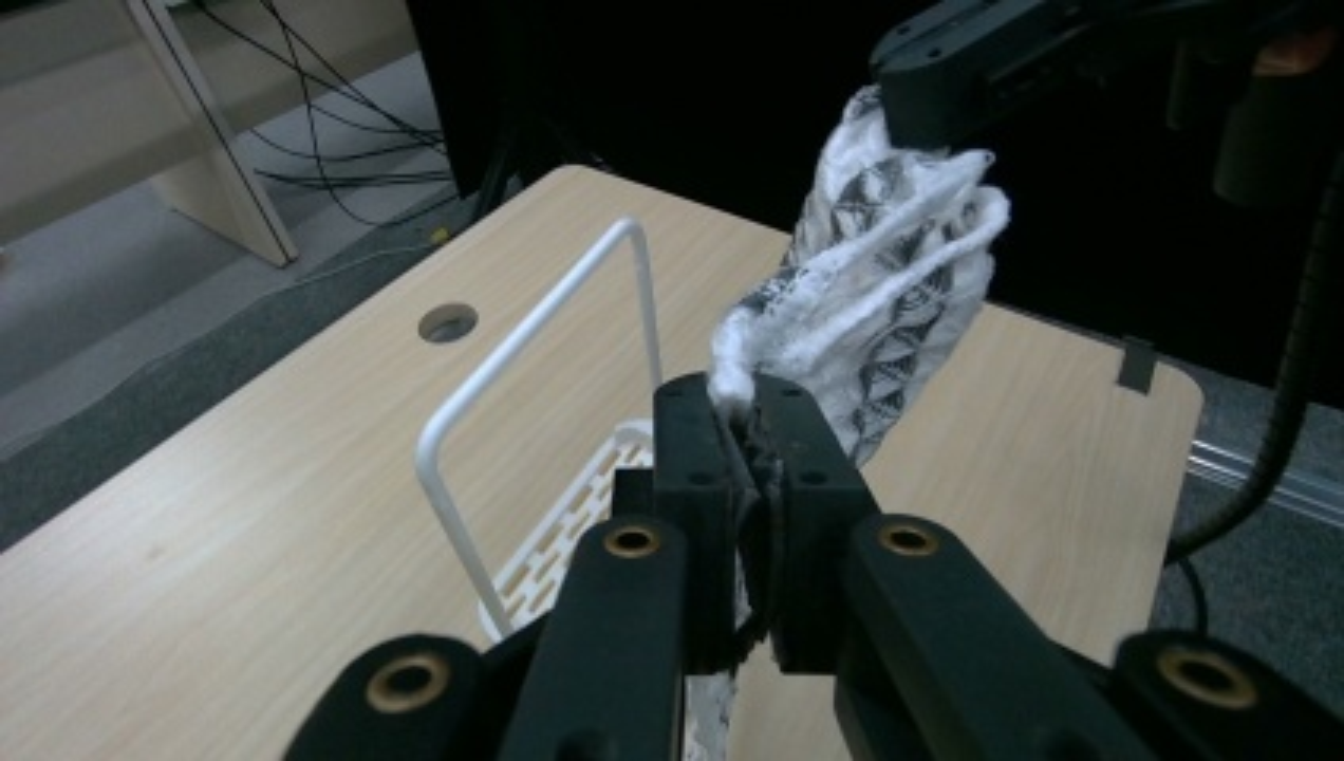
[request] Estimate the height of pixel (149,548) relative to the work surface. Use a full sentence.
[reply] Measured up from the work surface, pixel (149,548) is at 0.0 cm.
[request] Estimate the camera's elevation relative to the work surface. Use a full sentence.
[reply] The camera is 37.1 cm above the work surface.
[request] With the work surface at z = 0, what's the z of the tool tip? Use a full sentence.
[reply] To bring its tips level with the work surface, the hand must descend 28.3 cm.
